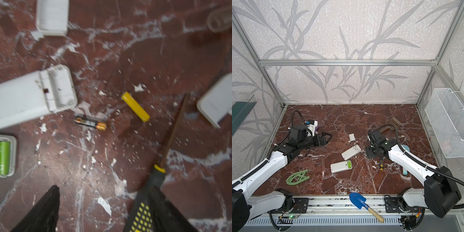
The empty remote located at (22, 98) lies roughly 14.6 centimeters from the fingertips.
